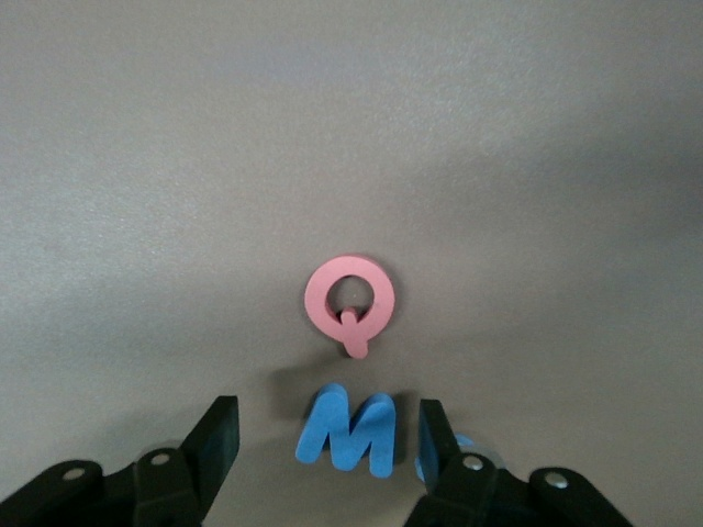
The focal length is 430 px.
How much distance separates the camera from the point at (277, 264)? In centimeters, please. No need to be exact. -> 16
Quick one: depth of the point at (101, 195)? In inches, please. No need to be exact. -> 6
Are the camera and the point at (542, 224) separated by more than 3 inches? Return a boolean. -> true
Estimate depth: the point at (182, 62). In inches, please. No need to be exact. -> 6
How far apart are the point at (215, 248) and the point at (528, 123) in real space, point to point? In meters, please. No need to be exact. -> 0.12
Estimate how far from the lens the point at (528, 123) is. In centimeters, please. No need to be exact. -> 15
